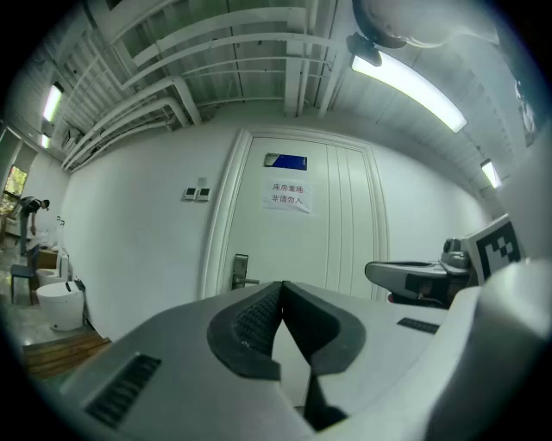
### how far away is the lock plate located at (241, 270) from the surface at (176, 217)
Tell me briefly.
About 567 millimetres.

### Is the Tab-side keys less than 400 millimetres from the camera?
I can't spot any Tab-side keys.

### What's the range from the camera to the blue sign? Tell me briefly.
That's 843 millimetres.

### Is a paper notice visible?
yes

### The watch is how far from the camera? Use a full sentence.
This image doesn't seem to have a watch in it.

